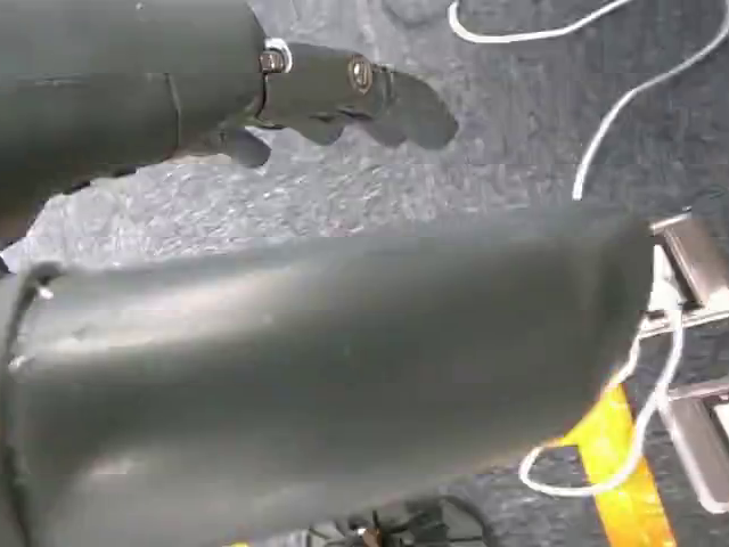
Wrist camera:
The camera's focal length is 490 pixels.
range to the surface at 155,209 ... 79.9 cm
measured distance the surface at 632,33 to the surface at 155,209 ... 71.2 cm
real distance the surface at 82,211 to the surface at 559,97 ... 80.4 cm
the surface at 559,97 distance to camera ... 59.5 cm
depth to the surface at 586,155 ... 57.0 cm
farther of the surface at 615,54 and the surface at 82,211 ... the surface at 82,211
